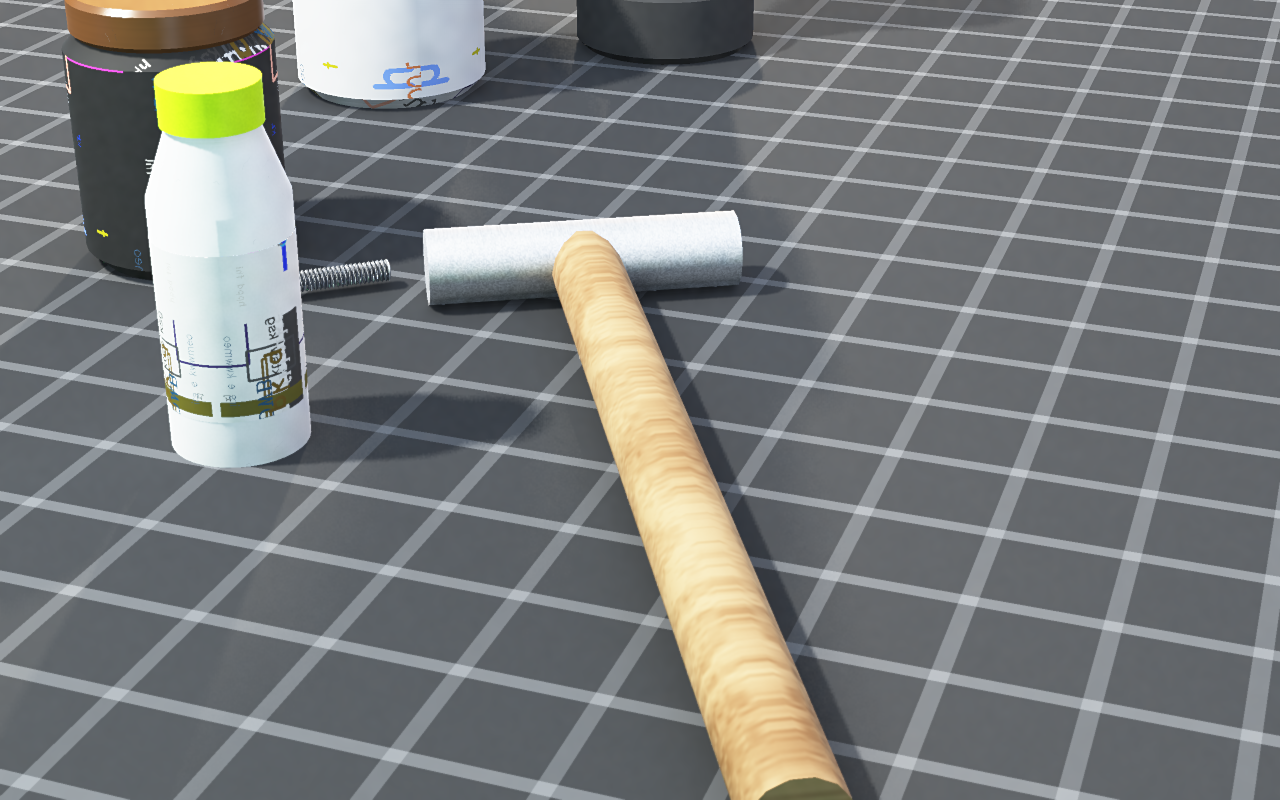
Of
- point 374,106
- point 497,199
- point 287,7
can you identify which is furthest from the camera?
point 287,7

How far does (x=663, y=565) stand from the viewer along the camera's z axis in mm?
523

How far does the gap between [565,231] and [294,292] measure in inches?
5.37

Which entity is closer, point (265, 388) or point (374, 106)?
point (265, 388)

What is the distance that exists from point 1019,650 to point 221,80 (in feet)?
0.884

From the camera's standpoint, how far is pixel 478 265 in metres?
0.704

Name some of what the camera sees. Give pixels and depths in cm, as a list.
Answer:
- bottle (225, 271): 58.2 cm

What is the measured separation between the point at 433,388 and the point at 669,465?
0.127 m

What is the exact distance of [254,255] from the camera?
584mm

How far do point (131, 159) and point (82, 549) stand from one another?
0.631 feet

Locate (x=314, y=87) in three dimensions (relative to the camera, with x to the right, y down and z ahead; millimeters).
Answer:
(-146, -140, 918)

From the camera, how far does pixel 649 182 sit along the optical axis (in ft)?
2.722

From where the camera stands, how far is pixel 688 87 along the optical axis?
37.12 inches

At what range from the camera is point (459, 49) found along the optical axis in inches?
35.95

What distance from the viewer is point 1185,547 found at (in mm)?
569

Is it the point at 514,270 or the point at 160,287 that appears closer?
the point at 160,287

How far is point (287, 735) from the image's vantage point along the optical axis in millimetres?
489

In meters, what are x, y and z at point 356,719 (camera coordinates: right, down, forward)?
(-0.069, 0.077, 0.495)
